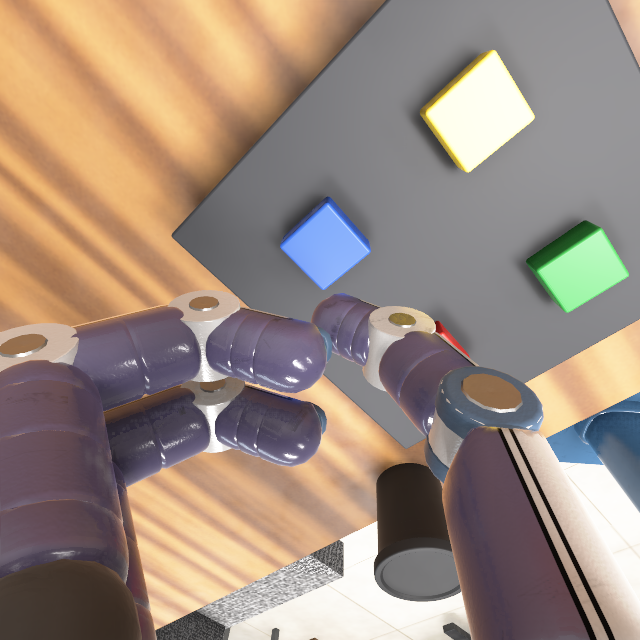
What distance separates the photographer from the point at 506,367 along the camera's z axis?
276mm

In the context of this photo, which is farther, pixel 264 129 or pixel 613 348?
pixel 613 348

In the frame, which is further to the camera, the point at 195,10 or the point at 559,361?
the point at 559,361

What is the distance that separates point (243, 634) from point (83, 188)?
265.3cm

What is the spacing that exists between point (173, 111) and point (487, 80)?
181 millimetres

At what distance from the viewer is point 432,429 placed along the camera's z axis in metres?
0.087

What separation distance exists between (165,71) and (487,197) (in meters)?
0.203

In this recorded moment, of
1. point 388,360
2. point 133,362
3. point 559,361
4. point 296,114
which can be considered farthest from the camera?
point 559,361

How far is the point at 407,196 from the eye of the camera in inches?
8.78

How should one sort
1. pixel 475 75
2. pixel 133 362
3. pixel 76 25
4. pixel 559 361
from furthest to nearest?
pixel 559 361 > pixel 76 25 > pixel 475 75 > pixel 133 362

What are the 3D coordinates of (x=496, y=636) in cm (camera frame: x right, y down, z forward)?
(2.2, 3.9, 4.9)

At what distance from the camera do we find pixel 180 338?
82mm

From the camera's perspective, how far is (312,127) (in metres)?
0.208

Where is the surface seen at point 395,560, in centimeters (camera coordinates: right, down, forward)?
(6.1, 19.4, 31.8)

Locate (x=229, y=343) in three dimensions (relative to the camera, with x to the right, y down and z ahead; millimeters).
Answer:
(-19, 5, 84)

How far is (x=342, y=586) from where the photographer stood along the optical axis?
1888 mm

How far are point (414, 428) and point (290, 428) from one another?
0.239 metres

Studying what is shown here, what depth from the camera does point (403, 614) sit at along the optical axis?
1.988 metres

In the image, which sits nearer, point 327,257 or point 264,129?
point 327,257

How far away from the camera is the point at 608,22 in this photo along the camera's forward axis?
0.593 feet

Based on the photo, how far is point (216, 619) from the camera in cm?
101.6

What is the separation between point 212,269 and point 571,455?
1.122 meters

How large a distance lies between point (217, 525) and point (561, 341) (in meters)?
0.404
